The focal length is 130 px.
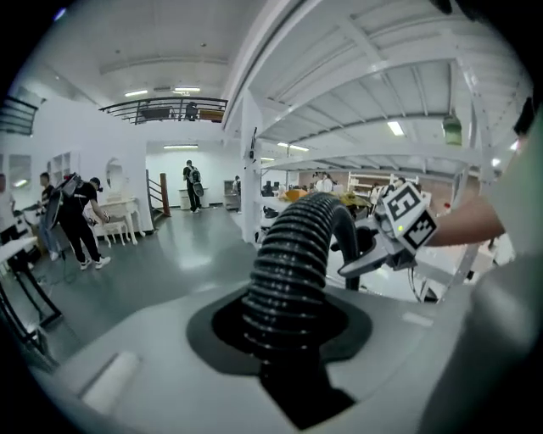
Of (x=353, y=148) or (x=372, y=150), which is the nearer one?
(x=372, y=150)

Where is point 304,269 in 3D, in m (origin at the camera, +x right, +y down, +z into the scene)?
(0.016, 0.030, 0.069)

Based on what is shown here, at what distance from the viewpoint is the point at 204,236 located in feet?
7.201

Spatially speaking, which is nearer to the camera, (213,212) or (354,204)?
(354,204)

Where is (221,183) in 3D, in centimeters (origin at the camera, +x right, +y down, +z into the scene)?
(-221.5, -134.1, 488.3)

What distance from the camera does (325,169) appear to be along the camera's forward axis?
4.617 feet

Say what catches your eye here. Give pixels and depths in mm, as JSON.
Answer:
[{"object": "hose", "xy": [293, 272], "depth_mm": 69}]

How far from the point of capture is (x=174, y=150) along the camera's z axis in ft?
11.863

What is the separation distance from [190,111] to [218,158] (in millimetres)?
1982

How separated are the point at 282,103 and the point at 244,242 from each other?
112.95 inches

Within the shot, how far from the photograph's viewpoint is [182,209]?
13.241 feet

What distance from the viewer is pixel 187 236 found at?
2122mm

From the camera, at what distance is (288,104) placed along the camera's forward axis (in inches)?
85.58

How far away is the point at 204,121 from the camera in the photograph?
122.07 inches

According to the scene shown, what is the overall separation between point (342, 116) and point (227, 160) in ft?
15.802

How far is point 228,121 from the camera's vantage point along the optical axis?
108.86 inches

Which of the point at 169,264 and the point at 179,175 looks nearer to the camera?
the point at 169,264

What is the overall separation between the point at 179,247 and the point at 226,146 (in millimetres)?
4382
